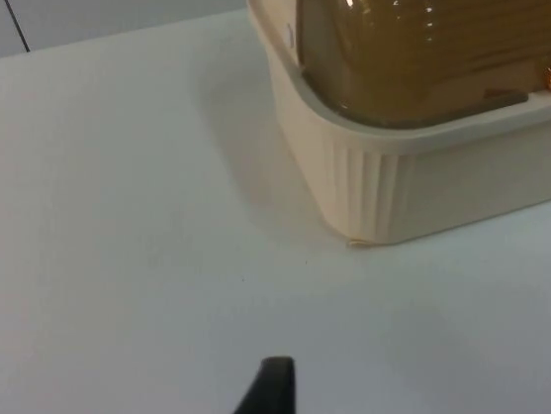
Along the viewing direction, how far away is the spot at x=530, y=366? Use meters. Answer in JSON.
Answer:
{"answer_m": 0.419}
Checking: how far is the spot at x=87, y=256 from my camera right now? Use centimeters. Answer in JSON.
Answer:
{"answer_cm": 51.3}
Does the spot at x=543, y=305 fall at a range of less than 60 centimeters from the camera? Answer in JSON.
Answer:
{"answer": true}
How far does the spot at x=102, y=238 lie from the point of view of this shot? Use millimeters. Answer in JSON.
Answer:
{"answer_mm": 525}
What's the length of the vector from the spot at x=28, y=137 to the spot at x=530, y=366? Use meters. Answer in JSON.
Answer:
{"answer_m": 0.505}
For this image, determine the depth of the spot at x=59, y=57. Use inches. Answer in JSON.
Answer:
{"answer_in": 28.2}
